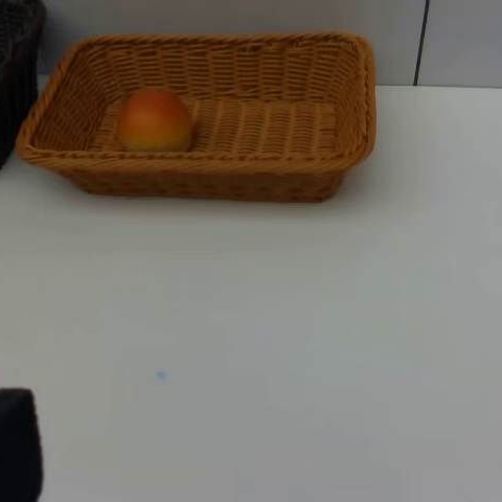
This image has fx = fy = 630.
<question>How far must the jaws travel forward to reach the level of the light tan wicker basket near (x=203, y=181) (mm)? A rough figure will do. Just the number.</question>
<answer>425</answer>
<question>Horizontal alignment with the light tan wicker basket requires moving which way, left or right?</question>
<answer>left</answer>
